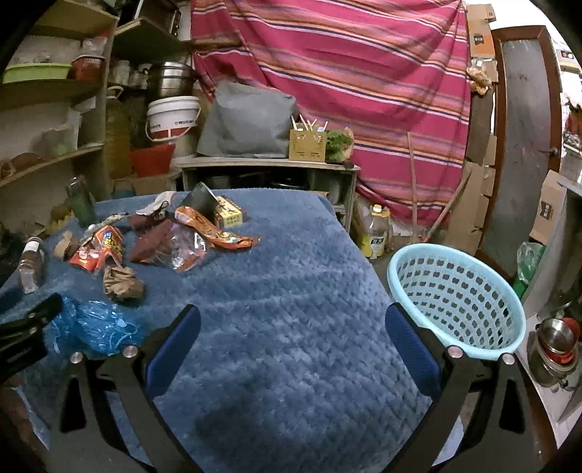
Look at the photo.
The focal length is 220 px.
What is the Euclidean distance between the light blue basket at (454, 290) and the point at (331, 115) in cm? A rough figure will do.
111 cm
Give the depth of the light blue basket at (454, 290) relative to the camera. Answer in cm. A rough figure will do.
34 cm
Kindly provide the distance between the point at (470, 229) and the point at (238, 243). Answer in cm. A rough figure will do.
175 cm
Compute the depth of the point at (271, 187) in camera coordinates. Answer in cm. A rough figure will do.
95 cm
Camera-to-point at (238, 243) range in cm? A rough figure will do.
31 cm
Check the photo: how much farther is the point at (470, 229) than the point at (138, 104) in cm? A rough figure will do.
45 cm
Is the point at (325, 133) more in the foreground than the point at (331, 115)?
Yes
